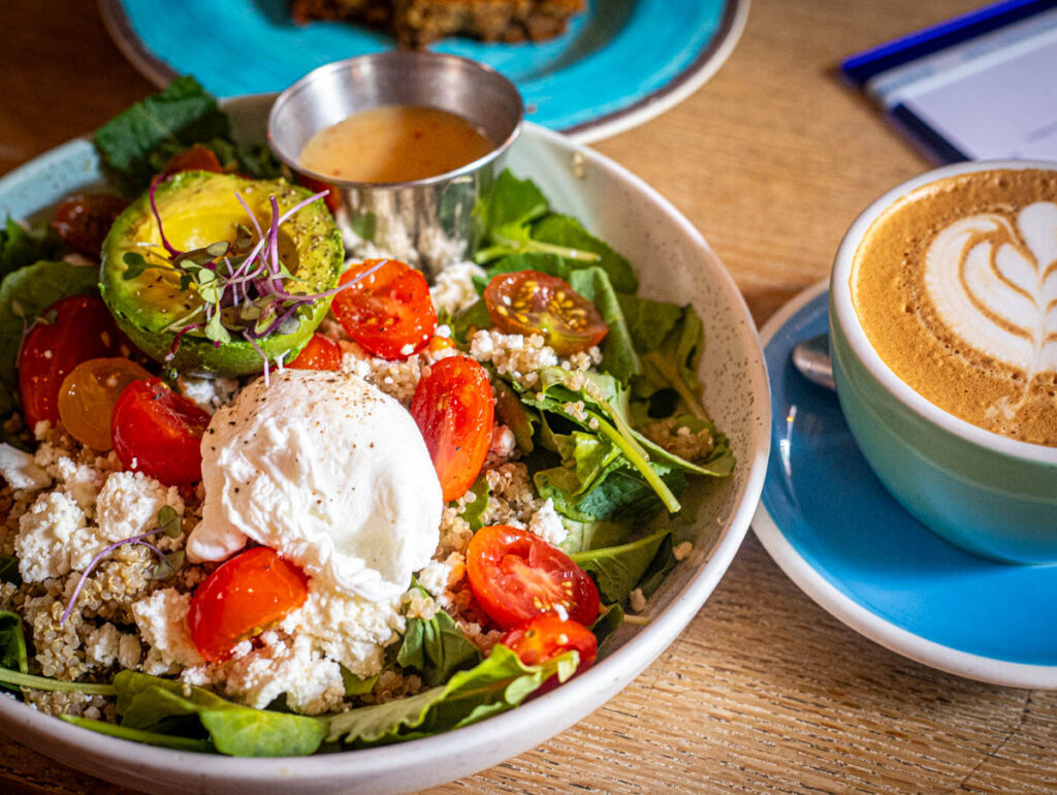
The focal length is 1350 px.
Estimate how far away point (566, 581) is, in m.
0.32
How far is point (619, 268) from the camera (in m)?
0.39
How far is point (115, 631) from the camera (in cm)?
30.6
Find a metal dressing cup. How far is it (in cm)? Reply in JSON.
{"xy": [415, 203], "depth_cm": 37.4}
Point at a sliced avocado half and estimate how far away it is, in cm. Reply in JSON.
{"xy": [205, 226], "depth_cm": 35.6}
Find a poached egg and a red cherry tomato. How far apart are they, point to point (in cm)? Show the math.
Poached egg: pixel (320, 483), depth ≈ 30.1 cm
Red cherry tomato: pixel (454, 421), depth ≈ 32.3 cm
Difference across the image ≈ 3.2 cm
Depth difference = 32.3 − 30.1 = 2.2 cm
Straight-line distance = √(difference across the image² + depth difference²) = √(3.2² + 2.2²) = 3.9 cm
